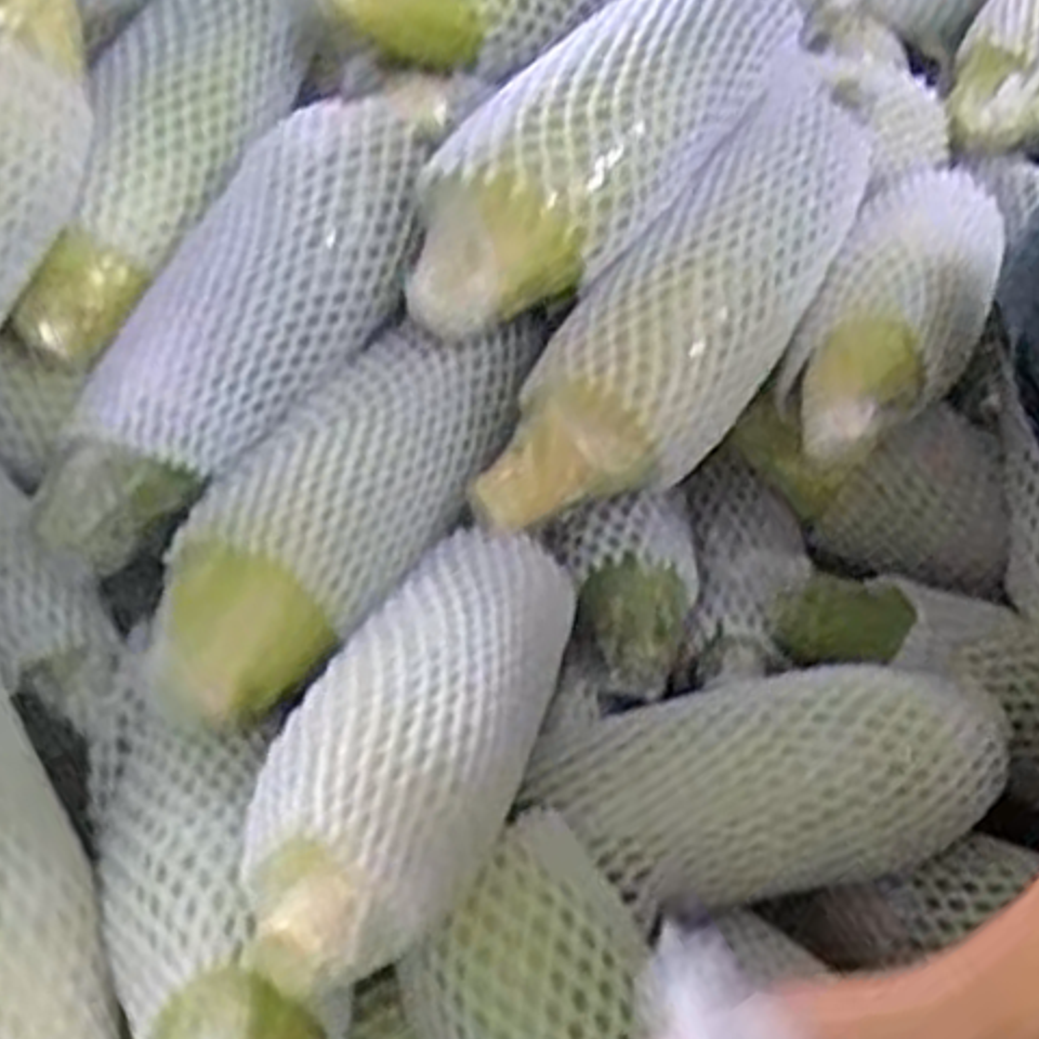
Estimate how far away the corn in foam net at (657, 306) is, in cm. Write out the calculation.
Edges: (826, 83), (498, 529)
Real span ~ 21.2 cm
Span in pixels = sqrt((826 - 498)**2 + (529 - 83)**2) = 554 px
Focal length ~ 1490 px
Distance = focal length * real span / span in pixels = 1490 * 21.2 / 554 = 57.0 cm
